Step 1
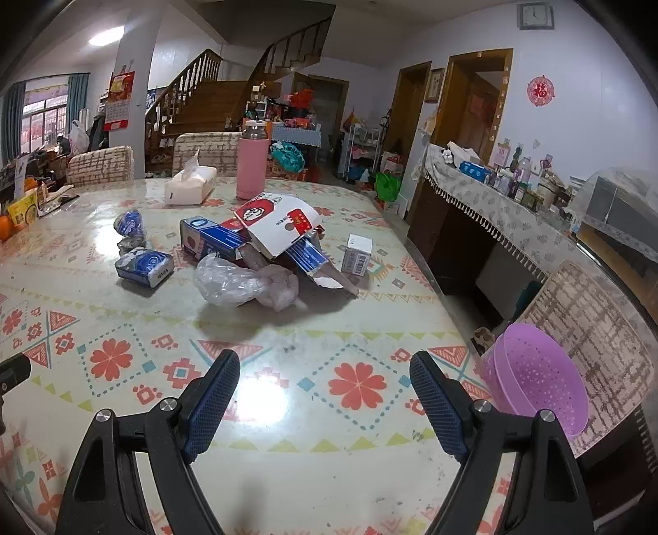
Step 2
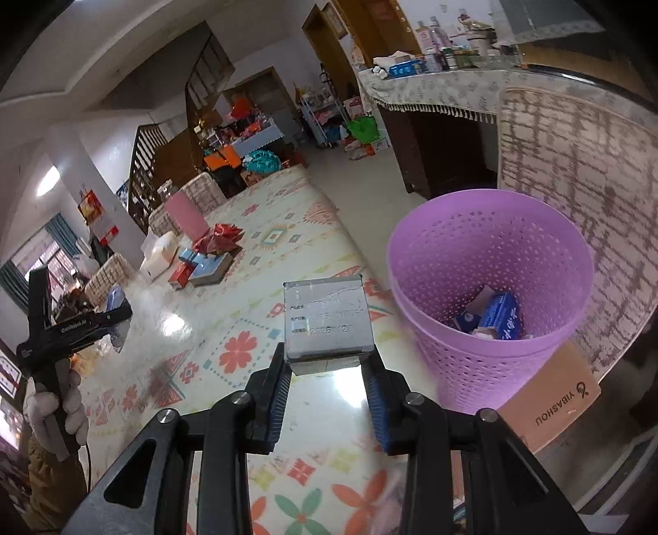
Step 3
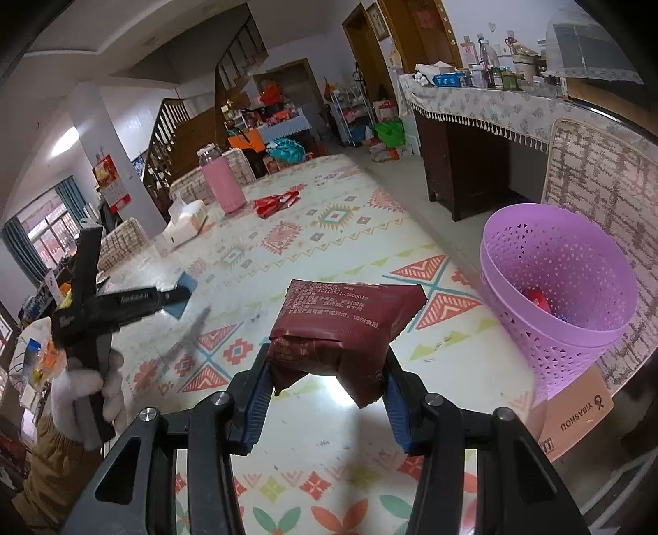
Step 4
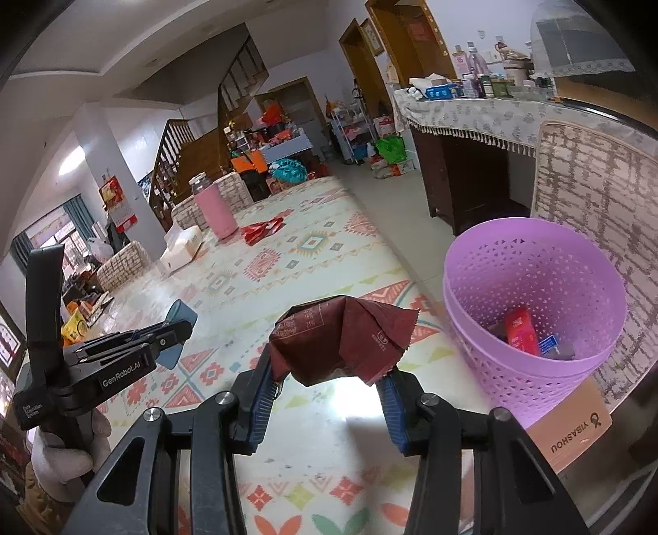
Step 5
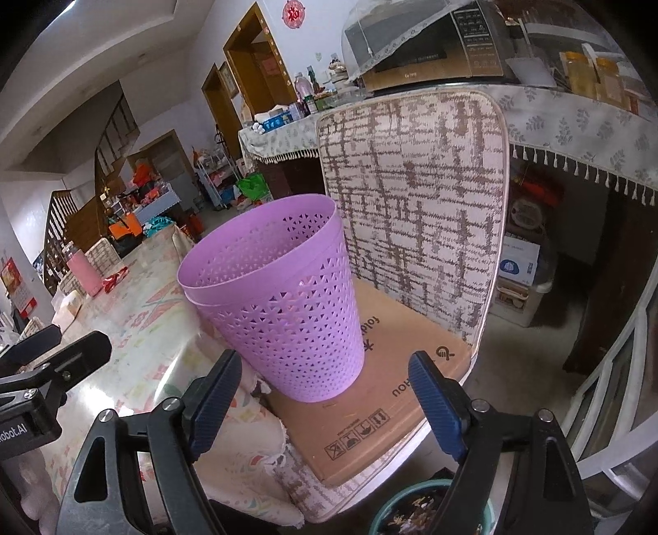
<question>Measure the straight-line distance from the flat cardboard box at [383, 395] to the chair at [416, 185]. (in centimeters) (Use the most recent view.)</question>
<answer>33.2 centimeters.</answer>
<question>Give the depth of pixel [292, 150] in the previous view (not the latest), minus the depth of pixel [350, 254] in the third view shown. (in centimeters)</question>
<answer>238.8 centimeters.</answer>
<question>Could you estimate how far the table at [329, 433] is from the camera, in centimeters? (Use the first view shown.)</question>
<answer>17.7 centimeters.</answer>
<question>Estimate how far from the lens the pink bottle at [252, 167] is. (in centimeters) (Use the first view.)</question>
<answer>49.8 centimeters.</answer>
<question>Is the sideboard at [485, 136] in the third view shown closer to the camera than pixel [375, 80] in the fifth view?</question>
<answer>Nope.</answer>
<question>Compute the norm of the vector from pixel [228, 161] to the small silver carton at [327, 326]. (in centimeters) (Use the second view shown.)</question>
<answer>299.4 centimeters.</answer>
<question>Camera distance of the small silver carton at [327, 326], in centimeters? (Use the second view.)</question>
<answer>9.4 centimeters.</answer>
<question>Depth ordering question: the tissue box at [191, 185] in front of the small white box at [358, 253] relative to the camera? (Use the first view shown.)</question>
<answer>Nope.</answer>
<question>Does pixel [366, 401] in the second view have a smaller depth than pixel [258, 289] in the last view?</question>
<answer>Yep.</answer>
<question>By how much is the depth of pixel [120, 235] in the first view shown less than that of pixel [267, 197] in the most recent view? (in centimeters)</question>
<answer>277.4 centimeters.</answer>
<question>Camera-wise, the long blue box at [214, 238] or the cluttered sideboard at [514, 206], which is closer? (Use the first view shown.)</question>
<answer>The long blue box.</answer>
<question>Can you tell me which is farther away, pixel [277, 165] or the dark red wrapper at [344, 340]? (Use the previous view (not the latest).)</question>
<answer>Pixel [277, 165].</answer>
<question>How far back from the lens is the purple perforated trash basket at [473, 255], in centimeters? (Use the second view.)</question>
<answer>30.4 centimeters.</answer>
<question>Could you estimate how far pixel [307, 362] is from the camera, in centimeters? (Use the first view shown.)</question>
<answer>23.1 centimeters.</answer>
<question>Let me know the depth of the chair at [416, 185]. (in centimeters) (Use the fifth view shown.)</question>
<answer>37.0 centimeters.</answer>
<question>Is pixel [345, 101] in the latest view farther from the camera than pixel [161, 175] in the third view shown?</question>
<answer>Nope.</answer>
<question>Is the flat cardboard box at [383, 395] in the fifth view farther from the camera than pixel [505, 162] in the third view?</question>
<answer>Nope.</answer>
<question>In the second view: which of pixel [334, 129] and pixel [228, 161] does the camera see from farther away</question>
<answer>Pixel [334, 129].</answer>
